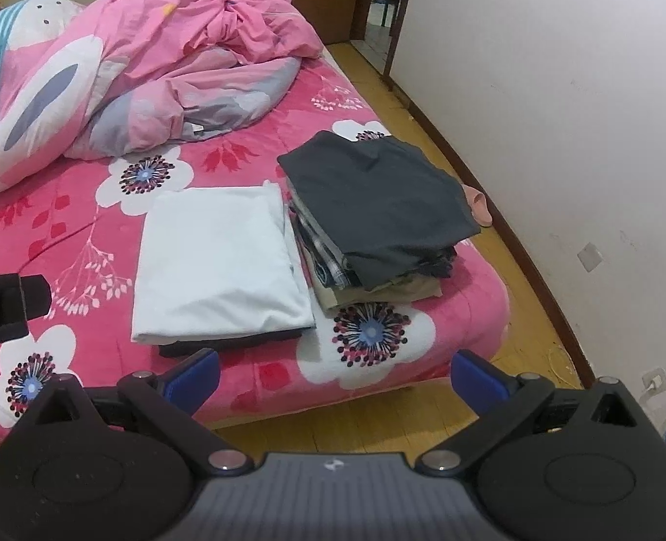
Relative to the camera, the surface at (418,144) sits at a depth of 69 in.
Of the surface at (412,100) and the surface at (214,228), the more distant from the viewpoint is the surface at (412,100).
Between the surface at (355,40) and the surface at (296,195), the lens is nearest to the surface at (296,195).
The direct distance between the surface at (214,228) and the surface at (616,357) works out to 50 in.
